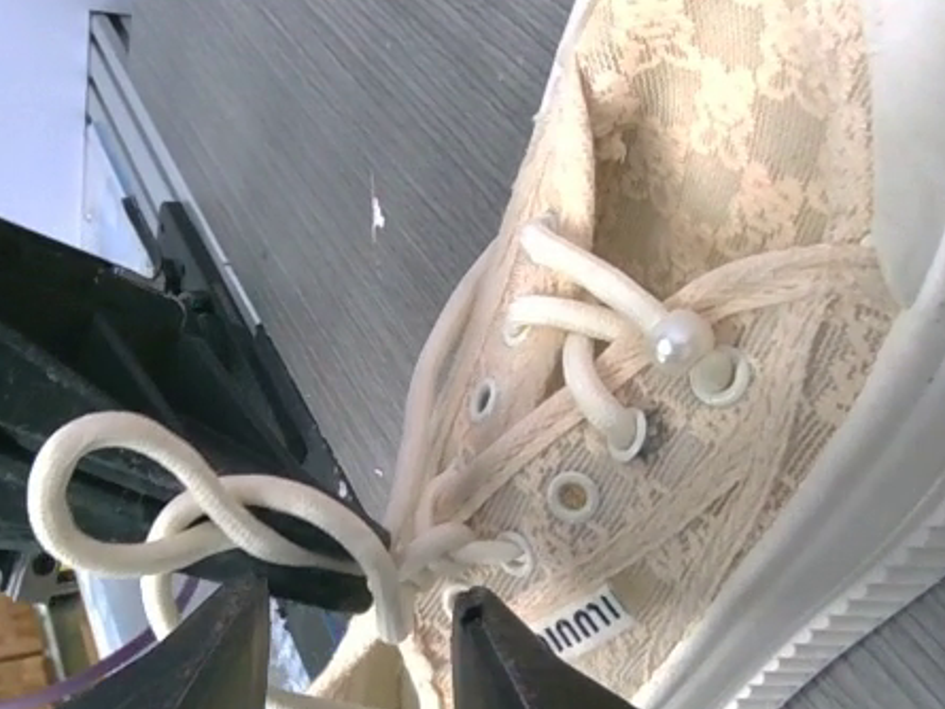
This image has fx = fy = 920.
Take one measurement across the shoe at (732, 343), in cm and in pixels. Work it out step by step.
Real size ≈ 10.1 cm
Edge pixels: (538, 120), (939, 579)
Apparent size = √((939 − 538)² + (579 − 120)²) = 609 px
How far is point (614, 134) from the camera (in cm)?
15.9
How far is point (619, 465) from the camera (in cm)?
14.7
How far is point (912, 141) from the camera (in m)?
0.105
